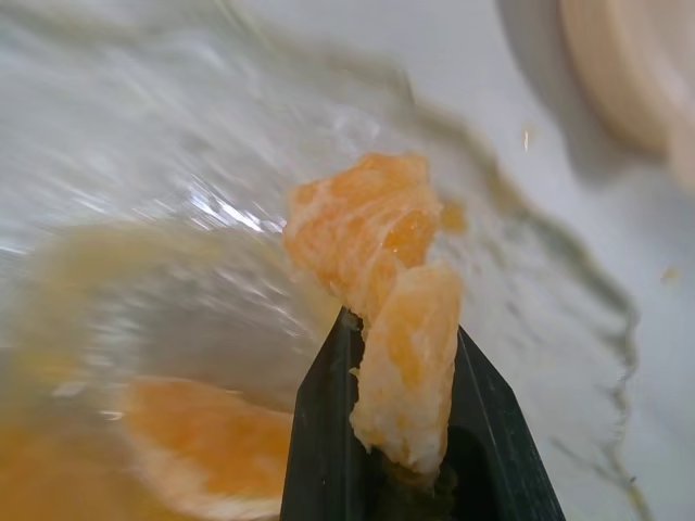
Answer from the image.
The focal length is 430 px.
| range to point <250, 221> | 11.7 centimetres |
| distance camera to the orange segment near <403, 369> | 6.0 centimetres |
| real distance the orange segment near <403, 369> to point <250, 221> | 7.1 centimetres |
